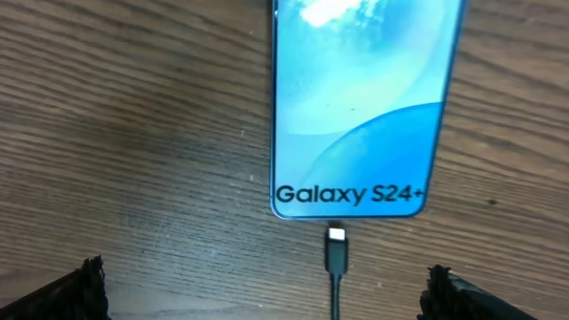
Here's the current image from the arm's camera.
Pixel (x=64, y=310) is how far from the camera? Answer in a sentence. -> Measured from the camera, pixel (x=64, y=310) is 75 mm away.
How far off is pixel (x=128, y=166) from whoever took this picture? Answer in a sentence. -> The depth of pixel (x=128, y=166) is 158 mm.
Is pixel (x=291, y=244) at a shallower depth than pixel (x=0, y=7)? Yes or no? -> no
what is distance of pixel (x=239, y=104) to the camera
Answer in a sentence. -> In this image, the depth of pixel (x=239, y=104) is roughly 152 mm.
